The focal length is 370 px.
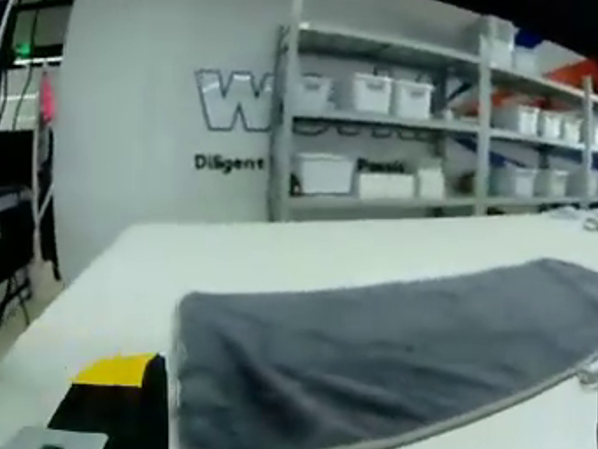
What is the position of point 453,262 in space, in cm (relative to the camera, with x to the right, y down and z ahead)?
(30.6, 7.9, 69.9)

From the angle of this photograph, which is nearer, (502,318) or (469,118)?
(502,318)

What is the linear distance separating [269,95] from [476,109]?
1.970 meters

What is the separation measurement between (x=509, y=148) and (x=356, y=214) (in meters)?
1.895

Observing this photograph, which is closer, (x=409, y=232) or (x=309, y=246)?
(x=309, y=246)

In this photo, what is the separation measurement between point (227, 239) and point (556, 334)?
2.482 feet

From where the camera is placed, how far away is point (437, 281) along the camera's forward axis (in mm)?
582

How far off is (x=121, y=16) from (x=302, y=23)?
4.756 feet

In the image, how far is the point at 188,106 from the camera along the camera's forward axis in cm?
259.9

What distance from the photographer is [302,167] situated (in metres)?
2.504

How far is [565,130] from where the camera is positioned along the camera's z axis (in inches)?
112.51

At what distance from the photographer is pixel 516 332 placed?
36.5 centimetres

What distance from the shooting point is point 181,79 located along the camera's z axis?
2547 millimetres

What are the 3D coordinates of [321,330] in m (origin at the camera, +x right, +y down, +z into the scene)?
(0.022, 0.120, 0.410)

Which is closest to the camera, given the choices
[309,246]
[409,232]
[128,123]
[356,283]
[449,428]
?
[449,428]

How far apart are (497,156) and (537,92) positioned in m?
0.819

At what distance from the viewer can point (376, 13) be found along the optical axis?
280.9 cm

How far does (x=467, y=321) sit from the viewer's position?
41.2cm

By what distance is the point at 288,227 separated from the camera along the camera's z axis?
3.658ft

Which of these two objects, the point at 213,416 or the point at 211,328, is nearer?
the point at 213,416

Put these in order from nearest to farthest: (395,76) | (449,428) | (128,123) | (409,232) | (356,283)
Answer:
(449,428) → (356,283) → (409,232) → (128,123) → (395,76)

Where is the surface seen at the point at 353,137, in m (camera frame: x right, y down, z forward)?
(0.430, -0.701, 2.937)

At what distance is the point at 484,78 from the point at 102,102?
9.478 feet
